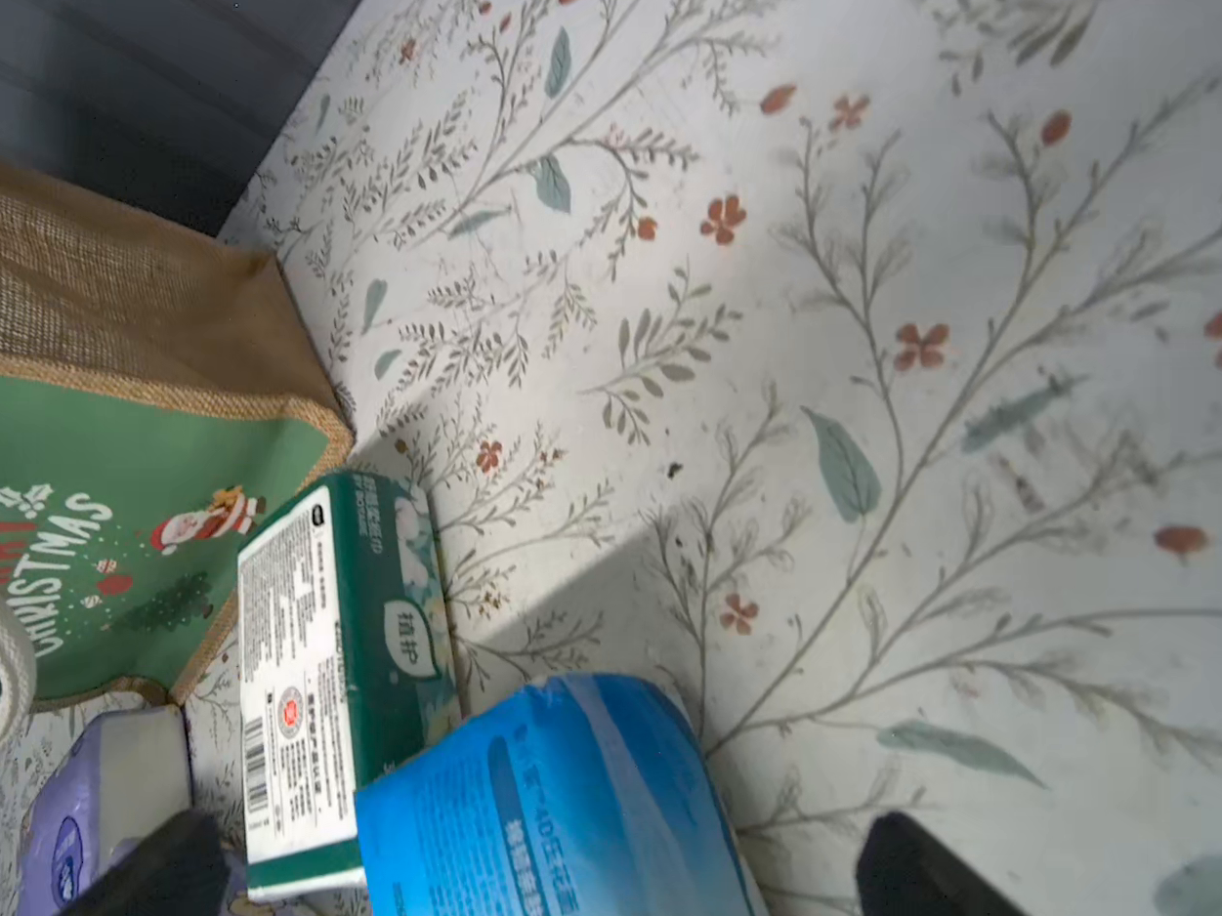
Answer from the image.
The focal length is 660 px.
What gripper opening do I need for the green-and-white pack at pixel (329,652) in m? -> I'd say 0.091 m.
